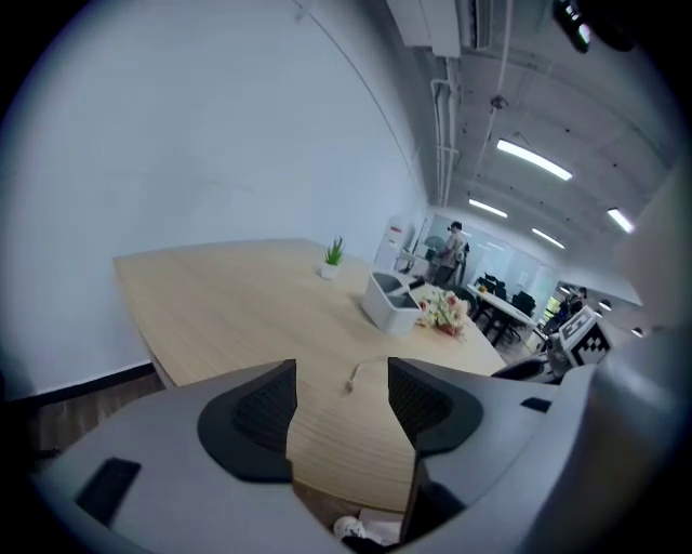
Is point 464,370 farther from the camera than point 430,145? no
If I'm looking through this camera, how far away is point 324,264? 0.498 meters.
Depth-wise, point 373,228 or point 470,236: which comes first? Point 373,228, by the look of it.
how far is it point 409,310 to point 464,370 About 0.177 meters.
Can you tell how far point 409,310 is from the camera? 0.315 meters, roughly.
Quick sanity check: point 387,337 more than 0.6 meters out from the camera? no
